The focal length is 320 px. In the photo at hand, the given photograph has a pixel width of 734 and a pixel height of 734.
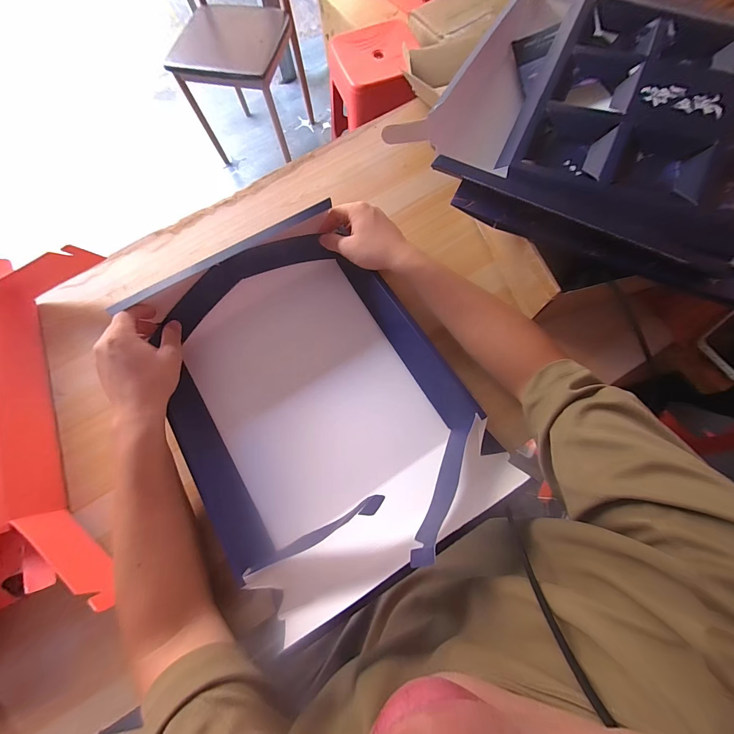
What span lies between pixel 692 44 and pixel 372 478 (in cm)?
72.3

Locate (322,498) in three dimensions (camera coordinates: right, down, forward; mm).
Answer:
(-59, 175, 422)

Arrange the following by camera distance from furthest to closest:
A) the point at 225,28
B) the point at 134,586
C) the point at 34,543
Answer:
1. the point at 225,28
2. the point at 34,543
3. the point at 134,586

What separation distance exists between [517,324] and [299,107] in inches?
87.60

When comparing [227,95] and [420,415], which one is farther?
[227,95]

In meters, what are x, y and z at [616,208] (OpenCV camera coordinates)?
(0.294, -0.187, 0.372)

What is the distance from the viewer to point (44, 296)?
53.2 centimetres

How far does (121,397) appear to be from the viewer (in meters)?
0.373

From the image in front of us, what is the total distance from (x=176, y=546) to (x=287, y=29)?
1.881 meters

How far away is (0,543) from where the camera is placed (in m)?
0.382

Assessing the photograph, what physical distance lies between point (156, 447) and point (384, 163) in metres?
0.577

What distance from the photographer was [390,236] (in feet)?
1.338

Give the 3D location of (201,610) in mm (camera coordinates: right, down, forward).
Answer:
(-181, 266, 345)

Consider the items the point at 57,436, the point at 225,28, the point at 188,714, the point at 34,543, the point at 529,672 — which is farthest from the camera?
the point at 225,28

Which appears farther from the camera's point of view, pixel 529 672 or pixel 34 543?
pixel 34 543

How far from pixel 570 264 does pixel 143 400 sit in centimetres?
53.9

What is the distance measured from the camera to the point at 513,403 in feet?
1.360

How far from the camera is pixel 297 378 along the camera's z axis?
472 millimetres

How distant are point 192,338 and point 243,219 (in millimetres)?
242

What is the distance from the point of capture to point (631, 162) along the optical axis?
1.207 feet

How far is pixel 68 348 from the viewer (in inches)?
20.60

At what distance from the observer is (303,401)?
18.41 inches
